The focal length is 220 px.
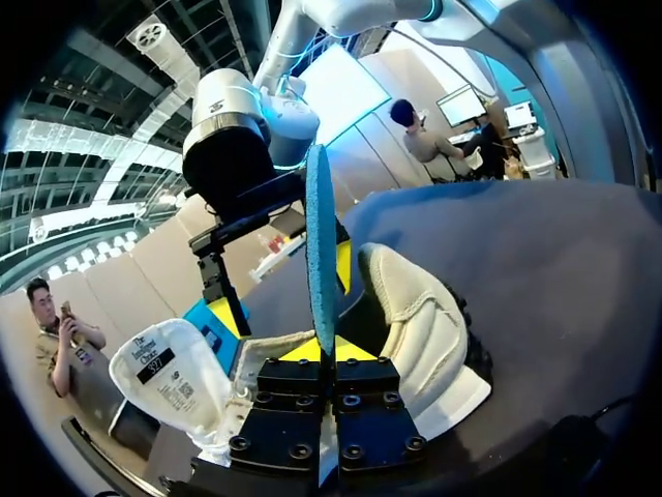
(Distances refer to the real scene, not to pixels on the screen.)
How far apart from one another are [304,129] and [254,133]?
19.7cm

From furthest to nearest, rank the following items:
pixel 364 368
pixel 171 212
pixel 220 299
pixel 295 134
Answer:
pixel 171 212 → pixel 295 134 → pixel 220 299 → pixel 364 368

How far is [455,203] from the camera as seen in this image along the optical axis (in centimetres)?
35.1

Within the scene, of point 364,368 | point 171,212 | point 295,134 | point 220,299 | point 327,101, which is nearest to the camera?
point 364,368

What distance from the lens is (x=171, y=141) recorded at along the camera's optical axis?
3858mm

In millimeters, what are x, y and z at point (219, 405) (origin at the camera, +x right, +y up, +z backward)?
(-77, -107, -113)

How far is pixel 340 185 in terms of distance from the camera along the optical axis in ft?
6.88

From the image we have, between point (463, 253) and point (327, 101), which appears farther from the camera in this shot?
point (327, 101)

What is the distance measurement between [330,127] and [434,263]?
1679 millimetres

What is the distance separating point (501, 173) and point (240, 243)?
9.572 feet

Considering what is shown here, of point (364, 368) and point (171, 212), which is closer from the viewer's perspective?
point (364, 368)

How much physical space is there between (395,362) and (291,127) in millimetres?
320

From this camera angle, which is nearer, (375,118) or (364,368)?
(364,368)

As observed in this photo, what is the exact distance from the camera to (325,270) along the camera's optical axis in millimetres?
93

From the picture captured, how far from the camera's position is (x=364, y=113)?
1410 mm

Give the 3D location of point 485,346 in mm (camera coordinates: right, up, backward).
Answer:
(122, -73, -128)

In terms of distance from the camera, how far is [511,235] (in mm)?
191

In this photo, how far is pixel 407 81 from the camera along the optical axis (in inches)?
69.47

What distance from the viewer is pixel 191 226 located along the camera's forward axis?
90.85 inches

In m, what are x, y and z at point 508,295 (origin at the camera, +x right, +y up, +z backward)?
(0.160, -0.038, -0.144)

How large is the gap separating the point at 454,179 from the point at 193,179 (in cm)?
212.1

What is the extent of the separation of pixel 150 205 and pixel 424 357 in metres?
7.07

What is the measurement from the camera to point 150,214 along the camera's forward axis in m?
4.72
